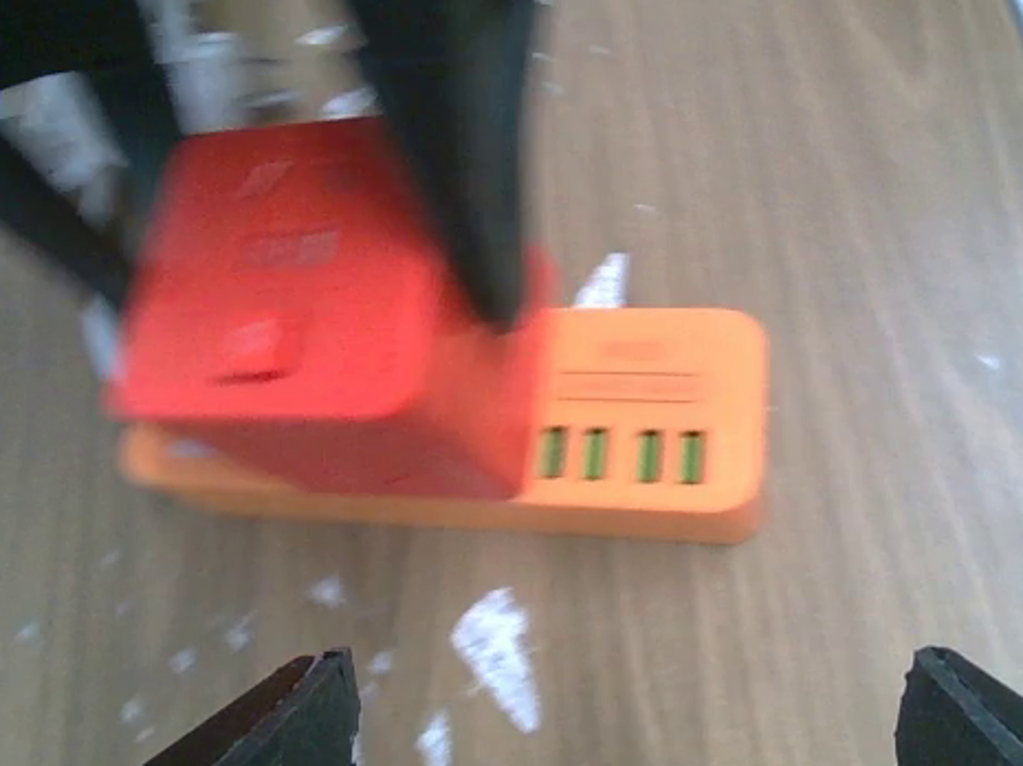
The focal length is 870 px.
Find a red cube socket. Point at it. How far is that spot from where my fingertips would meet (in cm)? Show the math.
Where the fingertips would meet: at (623, 706), depth ~ 9.5 cm
Red cube socket: at (304, 337), depth ~ 14.6 cm
Forward = object depth - fingertip depth = 14.6 - 9.5 = 5.1 cm
Right of the fingertips ~ -5.4 cm
Down from the fingertips ~ -4.4 cm
Straight-line distance = sqrt(forward**2 + right**2 + down**2) = sqrt(5.1**2 + (-5.4)**2 + (-4.4)**2) = 8.6 cm
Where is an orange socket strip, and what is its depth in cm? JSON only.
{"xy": [652, 408], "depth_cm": 19.7}
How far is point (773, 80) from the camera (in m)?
0.26
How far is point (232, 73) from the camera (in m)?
0.29
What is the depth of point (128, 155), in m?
0.16
